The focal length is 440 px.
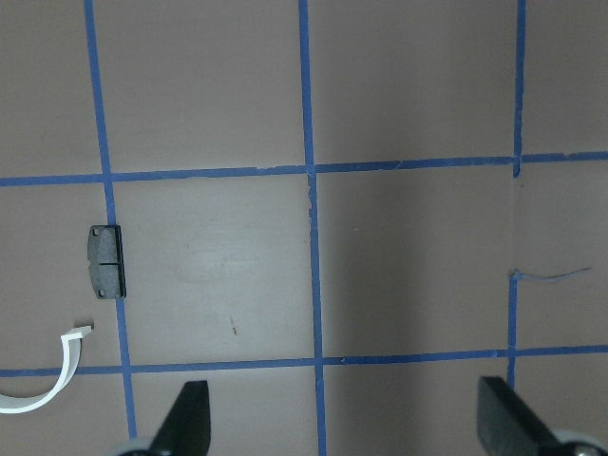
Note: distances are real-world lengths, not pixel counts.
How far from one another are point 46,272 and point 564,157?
2.068 feet

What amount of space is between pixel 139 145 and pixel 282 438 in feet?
1.319

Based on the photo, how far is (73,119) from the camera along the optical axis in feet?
1.651

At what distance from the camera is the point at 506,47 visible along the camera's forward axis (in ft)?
1.627

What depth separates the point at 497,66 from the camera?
1.637 feet

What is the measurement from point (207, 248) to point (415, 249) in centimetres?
24.9

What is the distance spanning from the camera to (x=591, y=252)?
1.745 ft

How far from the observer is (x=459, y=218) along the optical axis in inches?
20.64

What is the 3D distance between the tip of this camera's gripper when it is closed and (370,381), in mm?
420

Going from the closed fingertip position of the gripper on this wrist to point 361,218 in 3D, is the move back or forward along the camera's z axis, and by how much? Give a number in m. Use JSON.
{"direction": "forward", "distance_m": 0.363}

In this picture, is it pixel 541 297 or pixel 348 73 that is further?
pixel 541 297

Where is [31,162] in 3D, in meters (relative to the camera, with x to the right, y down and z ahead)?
(-0.319, -0.078, 0.510)

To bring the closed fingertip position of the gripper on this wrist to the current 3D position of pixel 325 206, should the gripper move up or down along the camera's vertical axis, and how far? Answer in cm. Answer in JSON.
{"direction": "up", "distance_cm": 8.5}

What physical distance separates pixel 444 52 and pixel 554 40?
0.411 feet

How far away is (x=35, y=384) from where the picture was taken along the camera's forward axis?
549 mm

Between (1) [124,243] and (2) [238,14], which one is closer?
(2) [238,14]

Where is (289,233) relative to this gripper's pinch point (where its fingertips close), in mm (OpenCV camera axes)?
(-33, -53, 365)

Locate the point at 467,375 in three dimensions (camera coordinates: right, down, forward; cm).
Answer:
(20.2, 18.3, 55.3)

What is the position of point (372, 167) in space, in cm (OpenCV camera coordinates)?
(7.7, -7.3, 51.5)

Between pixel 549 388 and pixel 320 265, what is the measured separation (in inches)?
13.05

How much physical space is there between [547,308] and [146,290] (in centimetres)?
49.1

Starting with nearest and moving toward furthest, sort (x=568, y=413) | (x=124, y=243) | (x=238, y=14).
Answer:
(x=238, y=14)
(x=124, y=243)
(x=568, y=413)

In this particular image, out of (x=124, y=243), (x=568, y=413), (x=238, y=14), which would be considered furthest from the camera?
(x=568, y=413)

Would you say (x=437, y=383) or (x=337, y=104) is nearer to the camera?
(x=337, y=104)

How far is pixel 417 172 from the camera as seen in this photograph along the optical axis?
51.6cm

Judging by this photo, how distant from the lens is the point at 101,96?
0.500 meters

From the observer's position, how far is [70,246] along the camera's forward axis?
0.525m
